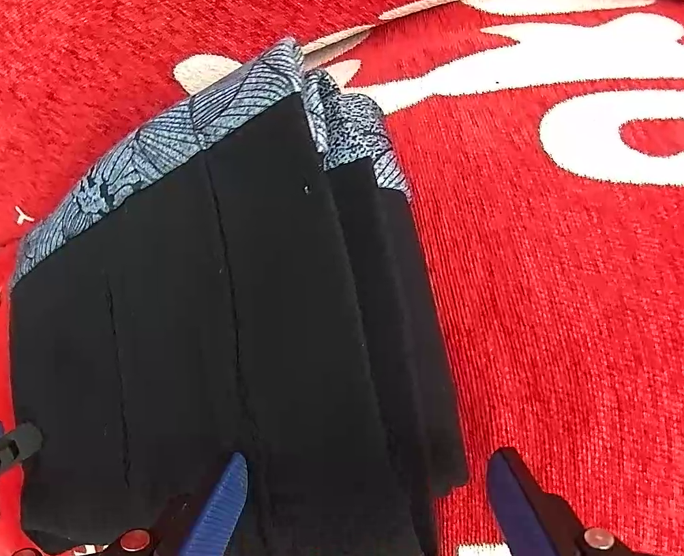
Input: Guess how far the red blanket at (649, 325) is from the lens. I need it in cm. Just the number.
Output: 13.1
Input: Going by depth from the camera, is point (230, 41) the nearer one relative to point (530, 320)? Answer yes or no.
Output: No
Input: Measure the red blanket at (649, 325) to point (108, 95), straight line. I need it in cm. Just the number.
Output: 32.4
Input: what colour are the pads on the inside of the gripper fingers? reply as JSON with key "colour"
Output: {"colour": "blue"}
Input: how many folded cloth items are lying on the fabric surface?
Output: just one
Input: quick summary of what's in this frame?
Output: A folded black cloth item with a blue-grey patterned band lies on a red textured fabric with white lettering or shapes, with gripper fingers at the bottom edge.
